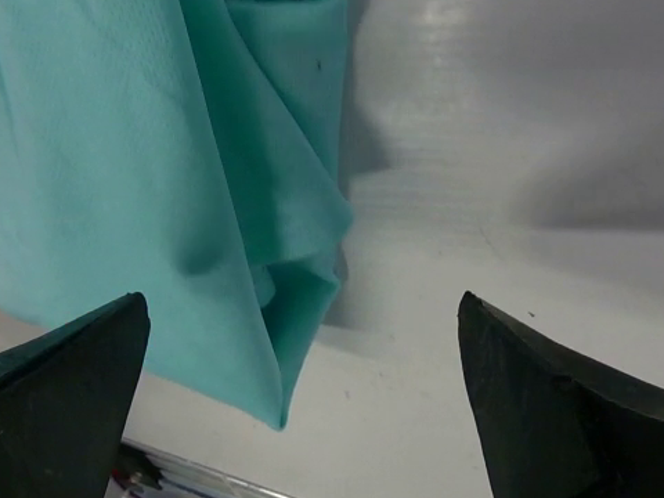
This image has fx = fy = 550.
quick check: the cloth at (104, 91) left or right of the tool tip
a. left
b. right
a.
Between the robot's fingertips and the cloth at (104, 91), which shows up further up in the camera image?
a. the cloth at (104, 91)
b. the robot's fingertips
a.
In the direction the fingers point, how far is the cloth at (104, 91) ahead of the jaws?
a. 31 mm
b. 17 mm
a.
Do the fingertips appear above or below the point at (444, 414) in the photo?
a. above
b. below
a.
